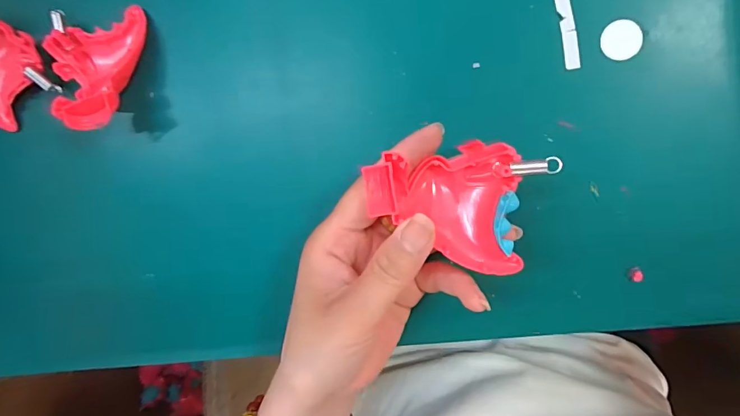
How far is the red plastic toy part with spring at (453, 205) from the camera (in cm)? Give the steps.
Edges: (361, 168), (562, 166)
True span: about 9.2 cm
Apparent span = sqrt((562 - 361)^2 + (168 - 166)^2) = 201 px
Focal length: about 430 px
Depth = focal length * true span / apparent span = 430 * 9.2 / 201 = 19.7 cm
